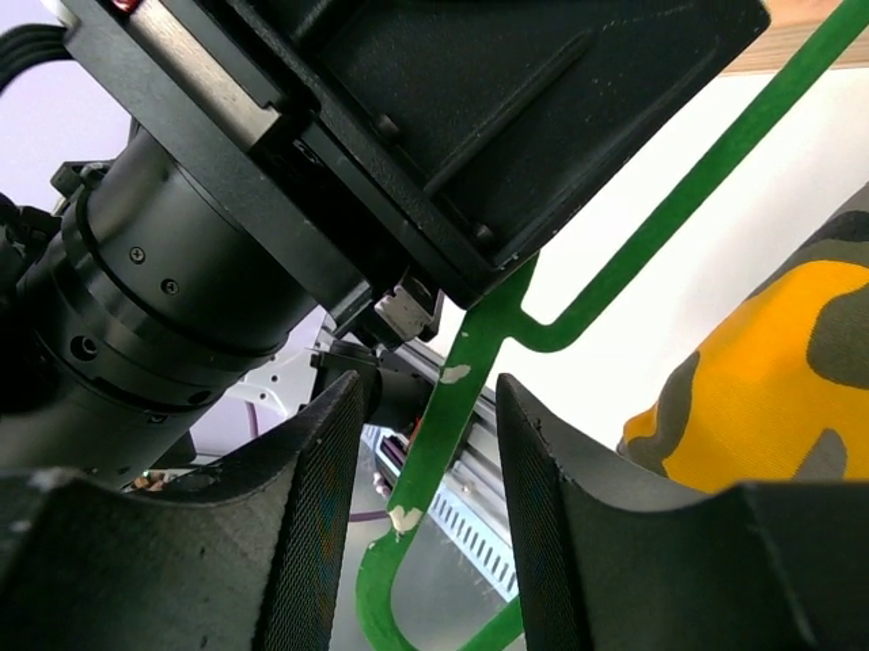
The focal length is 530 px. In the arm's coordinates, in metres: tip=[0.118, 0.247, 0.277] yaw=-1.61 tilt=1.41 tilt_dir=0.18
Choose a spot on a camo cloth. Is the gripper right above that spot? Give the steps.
Camo cloth: at (767, 403)
Spot straight below the gripper: (426, 389)
Gap right in the picture ≈ 0.059 m
Gap up in the picture ≈ -0.005 m
Picture right, in the arm's axes = (cos(yaw), sin(yaw)) = (cos(-1.61), sin(-1.61)) = (-0.039, -0.999)
Picture up, in the arm's axes = (-sin(yaw), cos(yaw)) = (0.999, -0.039)
Move = gap right × picture right + gap up × picture up = 0.059 × (-0.039, -0.999) + (-0.005) × (0.999, -0.039) = (-0.007, -0.059) m
Goal = tip + move = (0.118, 0.247) + (-0.007, -0.059) = (0.111, 0.188) m
Length of the move = √((-0.007)² + (-0.059)²) = 0.059 m
Lined up (within 0.02 m)? 0.059 ≥ 0.02, so no
